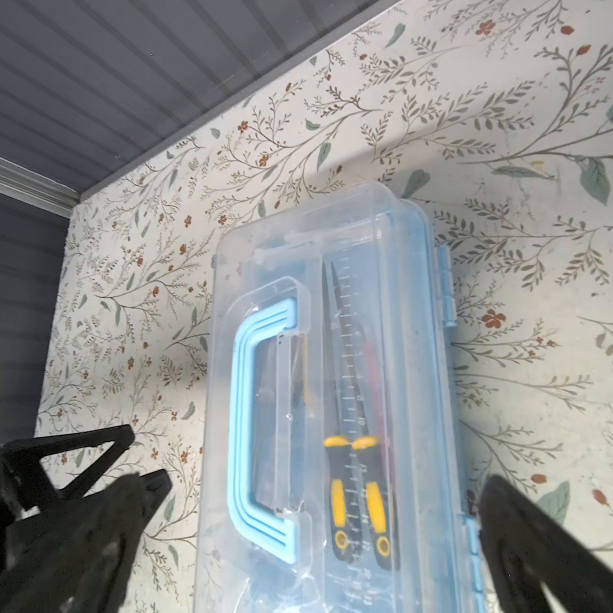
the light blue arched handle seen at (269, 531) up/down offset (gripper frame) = 0.104 meters down
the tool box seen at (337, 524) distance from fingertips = 0.120 meters
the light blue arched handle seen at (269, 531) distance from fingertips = 0.119 meters
